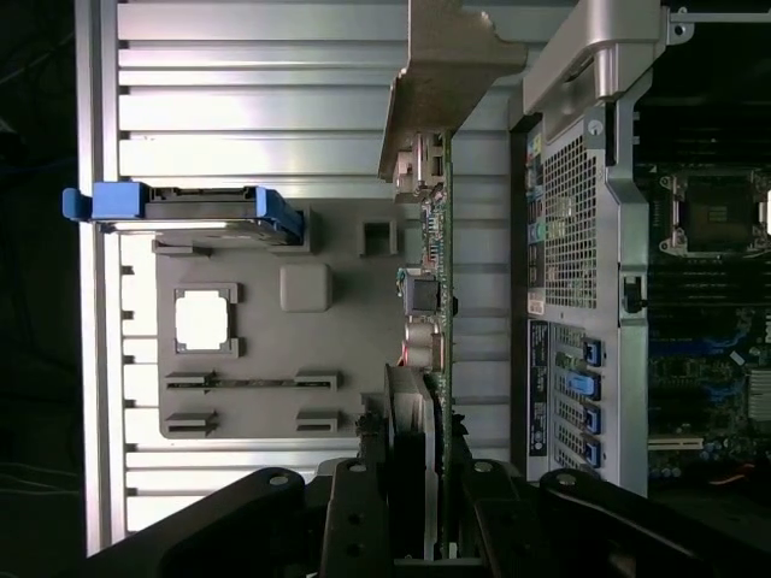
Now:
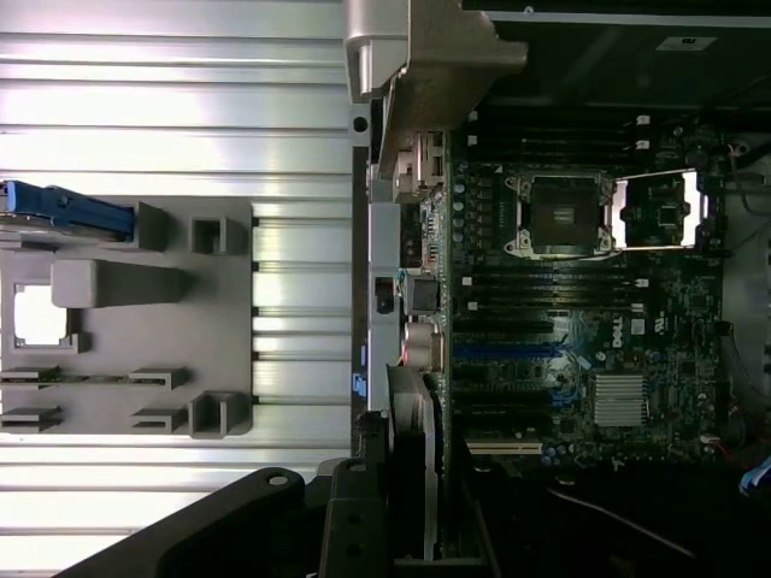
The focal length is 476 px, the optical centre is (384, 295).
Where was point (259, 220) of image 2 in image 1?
[411, 223]
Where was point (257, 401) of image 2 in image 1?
hidden
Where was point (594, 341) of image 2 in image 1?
[747, 337]
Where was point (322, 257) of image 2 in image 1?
[474, 257]
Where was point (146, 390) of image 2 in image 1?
[302, 394]
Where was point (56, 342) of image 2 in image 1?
[216, 347]
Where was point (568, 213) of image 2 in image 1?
[721, 211]
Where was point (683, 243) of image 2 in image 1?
out of view
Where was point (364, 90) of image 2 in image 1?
[602, 94]
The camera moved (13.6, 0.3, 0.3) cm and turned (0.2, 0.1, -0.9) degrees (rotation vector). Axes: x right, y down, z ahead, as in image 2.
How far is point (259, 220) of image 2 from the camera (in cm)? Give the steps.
Match in image 1: (411, 223)
Lens distortion: small
With the camera's turn undone = (411, 223) rotated by (-0.2, -0.1, 0.9) degrees = (411, 225)
Disparity in x = 411 - 259 = 152 px
Pixels from centre = 411 - 384 = 27 px
Depth = (focal length * move right - pixels from centre * move ahead) / disparity = (476 * 13.6 - 27 * 0.3) / 152 = (6473.6 - 8.1) / 152 = 6465.5 / 152 = 42.5 cm
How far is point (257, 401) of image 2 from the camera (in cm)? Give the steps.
Match in image 1: hidden, so can't triangulate
Depth ≈ 42.5 cm
